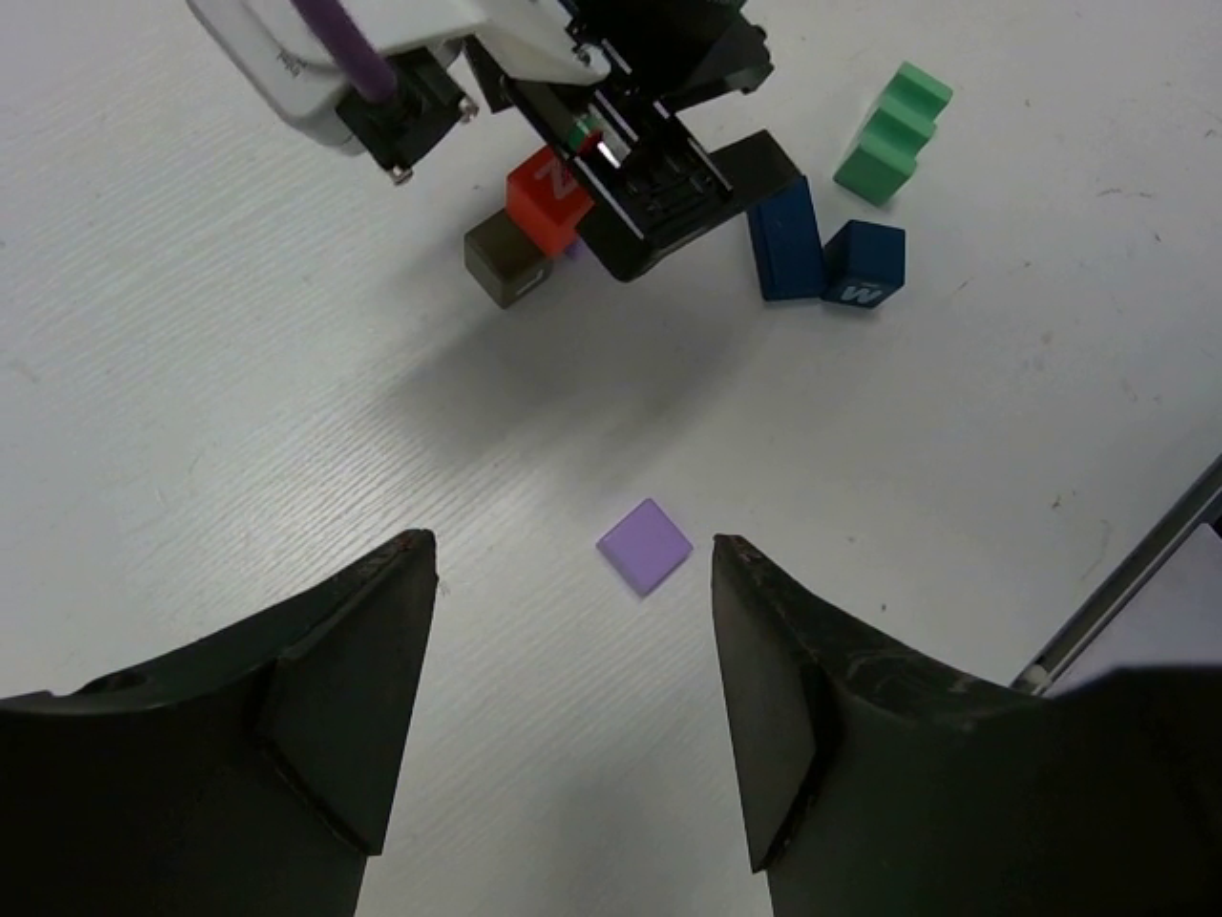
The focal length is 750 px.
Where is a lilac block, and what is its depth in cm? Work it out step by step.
Location: (646, 545)
Opposite edges: (619, 571), (672, 524)
Span in the image = sqrt((672 - 619)**2 + (571 - 524)**2) = 71 px
True span ~ 3.1 cm
Distance = focal length * true span / span in the image = 750 * 3.1 / 71 = 32.7 cm
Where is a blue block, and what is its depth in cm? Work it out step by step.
Location: (863, 256)
Opposite edges: (863, 306), (866, 222)
Span in the image = sqrt((866 - 863)**2 + (306 - 222)**2) = 84 px
True span ~ 3.9 cm
Distance = focal length * true span / span in the image = 750 * 3.9 / 84 = 34.8 cm
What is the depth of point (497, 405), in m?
0.34
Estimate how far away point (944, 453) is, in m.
0.37
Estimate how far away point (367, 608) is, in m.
0.11
